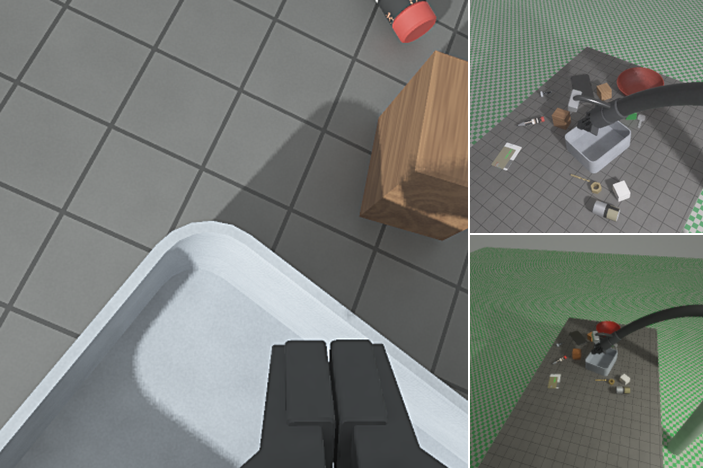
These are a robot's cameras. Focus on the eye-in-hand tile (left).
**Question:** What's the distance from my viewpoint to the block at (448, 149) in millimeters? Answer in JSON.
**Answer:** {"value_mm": 175}

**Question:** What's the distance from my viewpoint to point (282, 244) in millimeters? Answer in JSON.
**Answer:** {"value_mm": 216}

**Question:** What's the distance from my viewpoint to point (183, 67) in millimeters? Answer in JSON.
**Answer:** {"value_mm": 229}

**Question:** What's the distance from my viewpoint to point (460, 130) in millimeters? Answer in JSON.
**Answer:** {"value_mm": 177}

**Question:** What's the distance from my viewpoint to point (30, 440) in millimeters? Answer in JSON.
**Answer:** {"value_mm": 174}

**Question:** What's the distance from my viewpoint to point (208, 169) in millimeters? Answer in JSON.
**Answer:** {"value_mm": 220}

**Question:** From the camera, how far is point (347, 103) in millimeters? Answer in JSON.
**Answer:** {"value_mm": 235}

